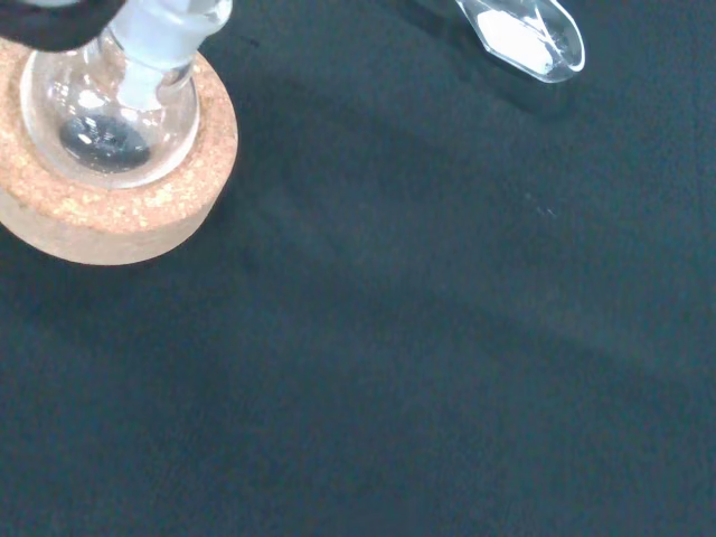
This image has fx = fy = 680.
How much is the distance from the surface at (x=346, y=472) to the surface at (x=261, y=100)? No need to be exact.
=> The distance is about 0.14 metres.
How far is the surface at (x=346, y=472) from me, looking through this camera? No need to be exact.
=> Its depth is about 0.24 metres.
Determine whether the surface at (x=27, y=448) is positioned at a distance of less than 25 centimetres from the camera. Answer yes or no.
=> yes
